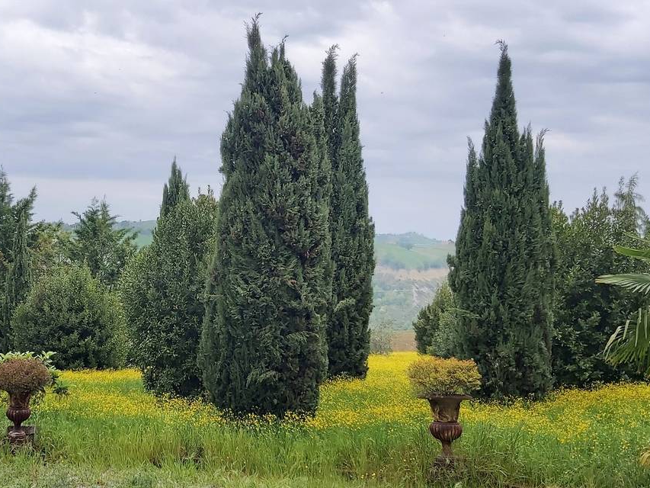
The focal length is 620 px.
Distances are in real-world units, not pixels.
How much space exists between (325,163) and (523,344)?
214 inches

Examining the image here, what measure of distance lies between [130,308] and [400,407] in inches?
219

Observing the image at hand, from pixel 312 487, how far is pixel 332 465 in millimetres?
1006

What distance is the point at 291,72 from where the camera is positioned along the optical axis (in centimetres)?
1077

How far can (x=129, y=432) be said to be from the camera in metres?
8.74

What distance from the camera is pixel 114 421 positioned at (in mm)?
9350

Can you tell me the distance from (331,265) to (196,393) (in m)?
3.77

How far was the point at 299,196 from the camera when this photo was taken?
10.1 metres

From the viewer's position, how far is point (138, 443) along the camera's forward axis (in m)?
8.26

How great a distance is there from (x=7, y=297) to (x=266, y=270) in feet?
42.4

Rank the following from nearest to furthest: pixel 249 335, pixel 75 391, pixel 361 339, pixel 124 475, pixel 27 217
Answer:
pixel 124 475 < pixel 249 335 < pixel 75 391 < pixel 361 339 < pixel 27 217

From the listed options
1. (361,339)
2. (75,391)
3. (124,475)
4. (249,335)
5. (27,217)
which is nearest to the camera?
(124,475)

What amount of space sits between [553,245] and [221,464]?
330 inches

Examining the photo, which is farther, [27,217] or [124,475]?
[27,217]

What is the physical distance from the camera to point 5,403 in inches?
423

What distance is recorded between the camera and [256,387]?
960 centimetres

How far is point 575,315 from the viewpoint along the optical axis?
1399cm

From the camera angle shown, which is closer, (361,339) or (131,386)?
(131,386)

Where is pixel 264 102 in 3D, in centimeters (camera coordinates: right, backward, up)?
(-100, -1036, 236)

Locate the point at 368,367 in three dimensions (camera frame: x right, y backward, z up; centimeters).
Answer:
(121, -1721, -344)

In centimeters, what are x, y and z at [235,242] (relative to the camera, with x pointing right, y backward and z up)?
(-145, -1004, 2)

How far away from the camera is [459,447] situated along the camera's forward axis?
25.9ft
